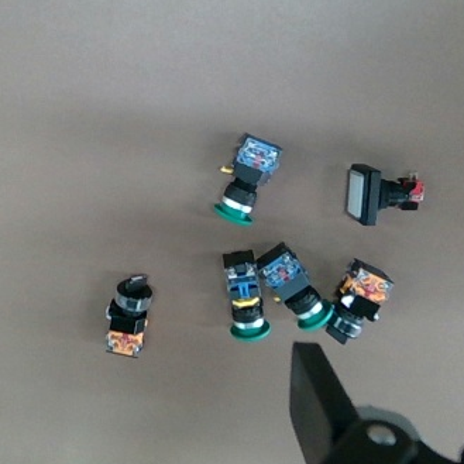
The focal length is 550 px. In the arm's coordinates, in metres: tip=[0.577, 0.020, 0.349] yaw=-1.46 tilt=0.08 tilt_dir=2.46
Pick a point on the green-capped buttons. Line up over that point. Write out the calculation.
Green-capped buttons: pixel (243, 288)
Spot straight below the gripper: (179, 152)
Error right in the picture ≈ 0.059 m
Error up in the picture ≈ -0.121 m
Picture right, in the arm's axes = (cos(yaw), sin(yaw)) = (cos(-1.46), sin(-1.46)) = (0.111, -0.994)
Picture up, in the arm's axes = (-sin(yaw), cos(yaw)) = (0.994, 0.111)
Move = error right * picture right + error up * picture up = 0.059 * (0.111, -0.994) + (-0.121) * (0.994, 0.111) = (-0.114, -0.072) m
New position = tip + move = (0.577, 0.020) + (-0.114, -0.072) = (0.463, -0.052) m
Distance to move = sqrt((-0.114)^2 + (-0.072)^2) = 0.135 m
Lined up before the move (within 0.02 m)? 0.135 >= 0.02, so no
